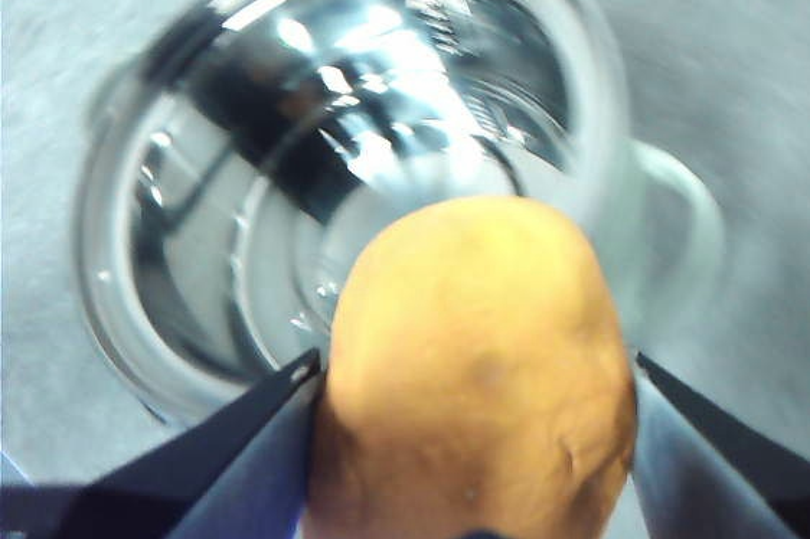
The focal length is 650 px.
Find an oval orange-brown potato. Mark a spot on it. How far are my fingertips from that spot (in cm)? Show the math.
Where the fingertips would meet: pixel (472, 365), depth ≈ 13.4 cm
Oval orange-brown potato: pixel (476, 411), depth ≈ 9.8 cm
Forward = object depth - fingertip depth = 9.8 - 13.4 = -3.6 cm
Right of the fingertips ≈ 0.1 cm
Down from the fingertips ≈ 0.0 cm
Straight-line distance = √(forward² + right² + down²) = √((-3.6)² + 0.1² + 0.0²) = 3.6 cm
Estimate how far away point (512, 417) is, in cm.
9.9
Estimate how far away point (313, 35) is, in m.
0.33
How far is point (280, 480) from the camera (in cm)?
9.1
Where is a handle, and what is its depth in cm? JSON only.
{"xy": [689, 278], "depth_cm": 34.0}
